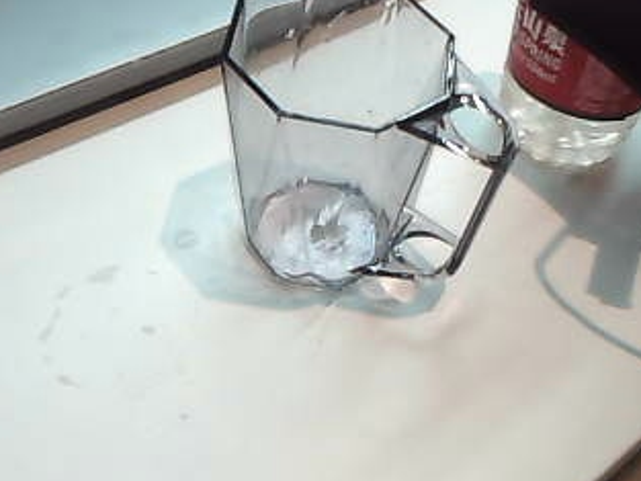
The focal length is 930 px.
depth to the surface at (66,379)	0.346 m
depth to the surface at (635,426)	0.351 m
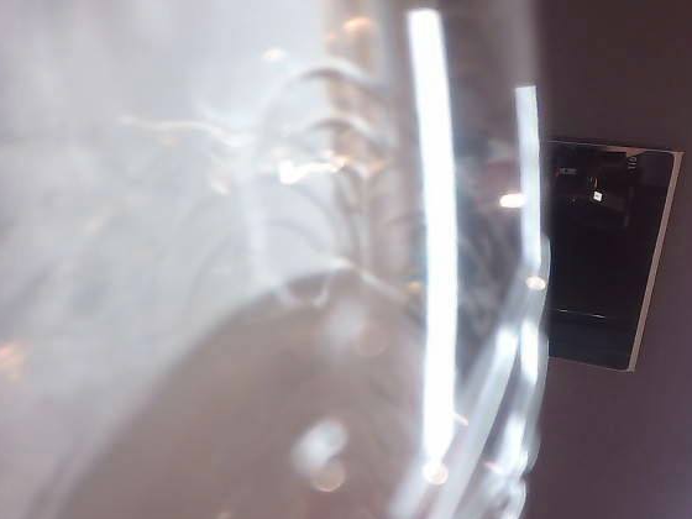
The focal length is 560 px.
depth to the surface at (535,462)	0.573 m
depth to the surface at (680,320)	0.498 m
